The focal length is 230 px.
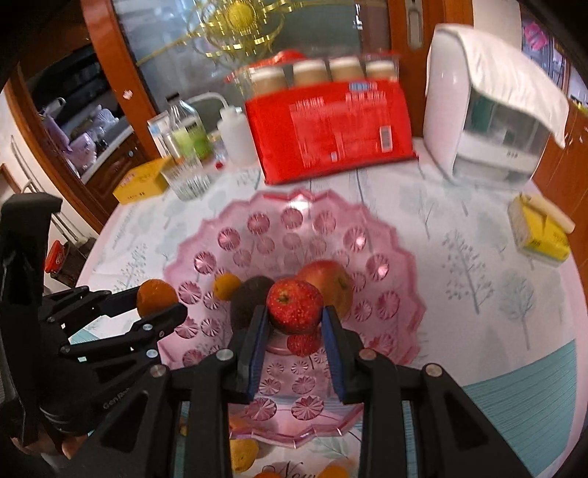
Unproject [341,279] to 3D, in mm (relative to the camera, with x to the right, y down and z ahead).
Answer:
(44, 26, 210)

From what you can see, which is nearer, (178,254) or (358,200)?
(178,254)

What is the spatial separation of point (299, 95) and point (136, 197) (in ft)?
1.508

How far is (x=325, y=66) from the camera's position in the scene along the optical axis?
10.47 inches

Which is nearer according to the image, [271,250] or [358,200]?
[271,250]

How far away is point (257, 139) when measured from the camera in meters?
0.324

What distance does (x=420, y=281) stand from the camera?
25.0 cm

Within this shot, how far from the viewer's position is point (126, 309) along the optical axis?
0.147 meters

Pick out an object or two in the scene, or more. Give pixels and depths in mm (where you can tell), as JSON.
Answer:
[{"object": "small red fruit", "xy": [303, 342], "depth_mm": 204}, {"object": "small red apple", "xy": [295, 304], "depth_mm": 114}, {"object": "big orange", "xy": [156, 296], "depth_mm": 154}, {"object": "yellow fruit", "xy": [243, 454]}, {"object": "dark avocado", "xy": [248, 298], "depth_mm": 216}, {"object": "pink scalloped plastic fruit tray", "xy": [235, 235], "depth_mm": 282}]

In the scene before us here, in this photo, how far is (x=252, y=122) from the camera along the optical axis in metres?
0.306

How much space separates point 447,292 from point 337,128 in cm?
28.7

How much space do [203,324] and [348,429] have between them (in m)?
0.188

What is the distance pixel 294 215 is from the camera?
0.281 metres

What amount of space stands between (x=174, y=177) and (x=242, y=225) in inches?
8.37

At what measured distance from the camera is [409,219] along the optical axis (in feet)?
0.997

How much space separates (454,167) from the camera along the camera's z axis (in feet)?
0.985

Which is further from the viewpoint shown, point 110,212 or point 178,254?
point 110,212

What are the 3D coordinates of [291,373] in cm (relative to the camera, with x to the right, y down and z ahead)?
(-0.4, 12.3, 20.6)
